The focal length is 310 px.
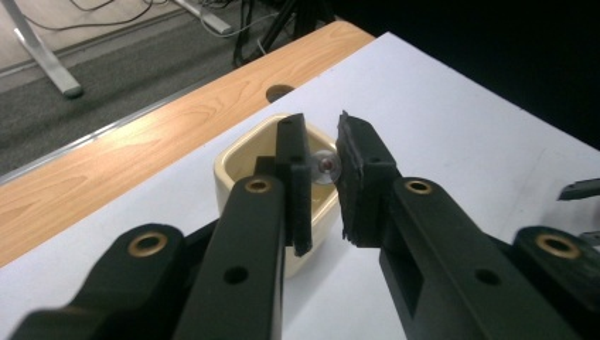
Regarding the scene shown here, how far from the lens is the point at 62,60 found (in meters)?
1.299

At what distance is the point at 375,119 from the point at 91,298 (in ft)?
1.283

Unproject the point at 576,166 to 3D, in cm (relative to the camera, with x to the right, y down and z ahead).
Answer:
(36.8, -0.5, 40.5)

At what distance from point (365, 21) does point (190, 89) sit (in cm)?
81.6

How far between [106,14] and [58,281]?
5.731 ft

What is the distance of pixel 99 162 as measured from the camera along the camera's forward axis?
1.098ft

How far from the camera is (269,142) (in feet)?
0.803

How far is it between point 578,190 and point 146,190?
434 mm

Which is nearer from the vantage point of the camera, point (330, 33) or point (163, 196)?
point (163, 196)

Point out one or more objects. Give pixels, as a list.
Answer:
- clear tube (326, 166)

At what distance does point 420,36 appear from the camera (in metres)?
1.157

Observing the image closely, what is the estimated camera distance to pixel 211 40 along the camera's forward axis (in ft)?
5.071

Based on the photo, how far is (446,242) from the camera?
0.062 m

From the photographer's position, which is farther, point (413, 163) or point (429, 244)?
point (413, 163)

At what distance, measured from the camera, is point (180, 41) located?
1500mm

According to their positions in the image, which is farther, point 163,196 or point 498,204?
point 498,204

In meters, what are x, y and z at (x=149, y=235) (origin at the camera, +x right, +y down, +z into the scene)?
(-0.032, 0.014, 0.065)

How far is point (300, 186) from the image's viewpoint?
9.0 cm
